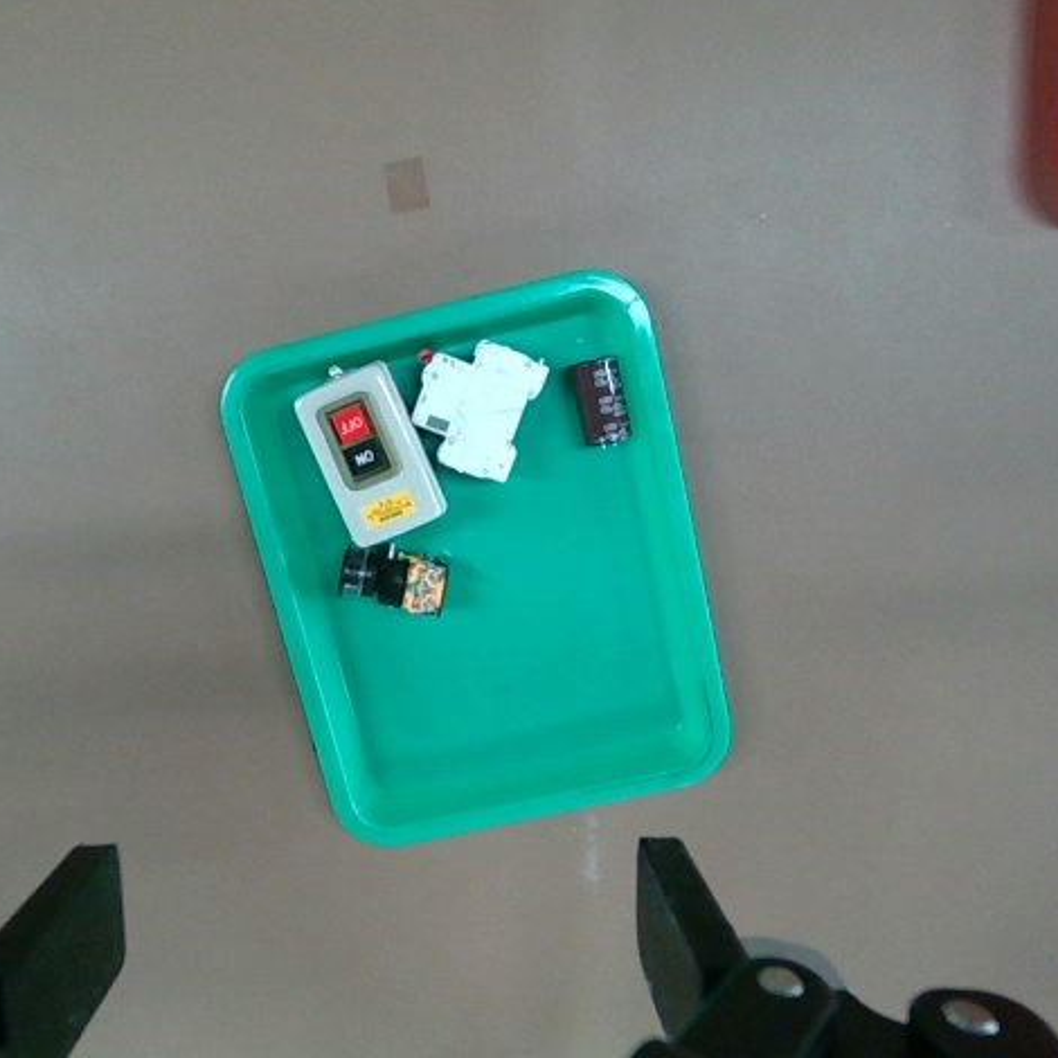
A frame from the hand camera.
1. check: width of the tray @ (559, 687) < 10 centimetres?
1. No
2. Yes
1
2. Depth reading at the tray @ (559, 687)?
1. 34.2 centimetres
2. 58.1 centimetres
2
